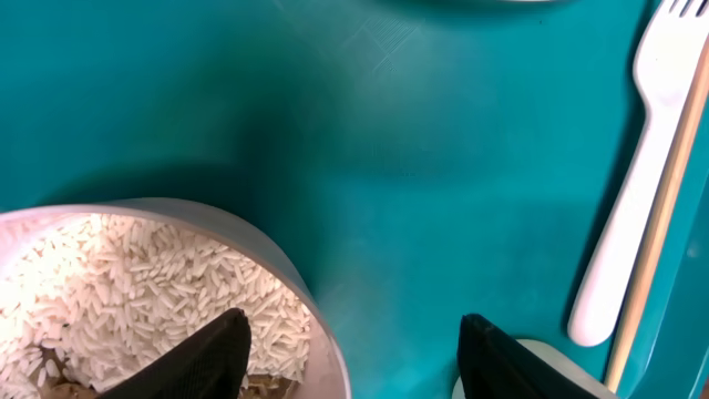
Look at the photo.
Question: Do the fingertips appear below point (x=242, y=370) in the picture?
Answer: no

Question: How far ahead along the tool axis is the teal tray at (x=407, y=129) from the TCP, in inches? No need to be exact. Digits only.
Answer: 2

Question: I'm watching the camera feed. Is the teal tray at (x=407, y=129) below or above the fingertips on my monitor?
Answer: above

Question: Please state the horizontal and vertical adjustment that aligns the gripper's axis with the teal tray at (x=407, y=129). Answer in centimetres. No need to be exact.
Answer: 2 right / 4 up

